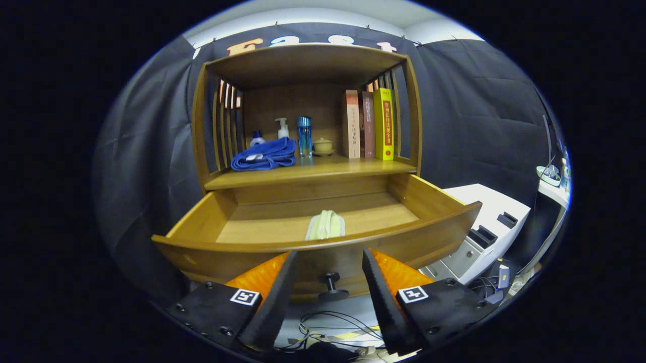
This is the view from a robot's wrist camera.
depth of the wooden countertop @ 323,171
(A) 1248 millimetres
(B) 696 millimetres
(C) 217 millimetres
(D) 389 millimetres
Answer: D
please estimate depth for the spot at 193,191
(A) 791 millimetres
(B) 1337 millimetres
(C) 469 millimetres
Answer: A
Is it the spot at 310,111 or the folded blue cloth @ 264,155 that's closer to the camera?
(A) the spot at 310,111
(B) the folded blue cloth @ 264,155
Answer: B
